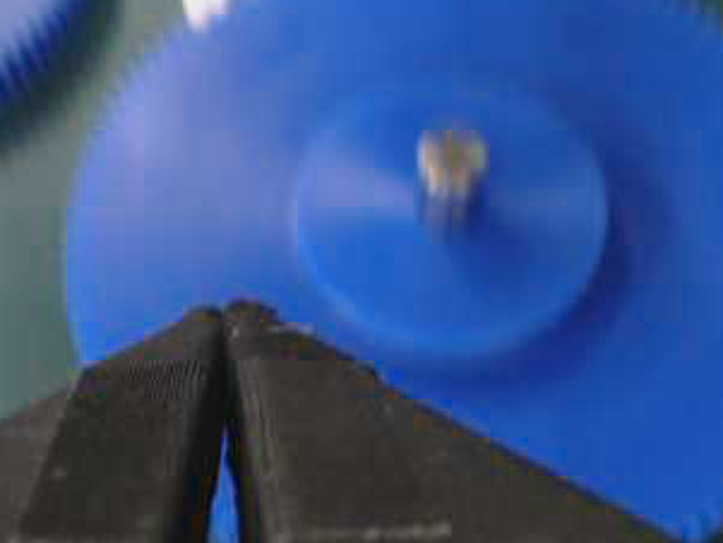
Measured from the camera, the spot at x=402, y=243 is 29.2 cm away.
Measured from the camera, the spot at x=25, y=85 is 38.3 cm away.
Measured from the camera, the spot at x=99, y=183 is 30.9 cm away.
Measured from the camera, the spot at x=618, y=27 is 32.5 cm away.
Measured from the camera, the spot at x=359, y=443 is 10.9 cm away.
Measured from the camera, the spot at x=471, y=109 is 30.6 cm away.
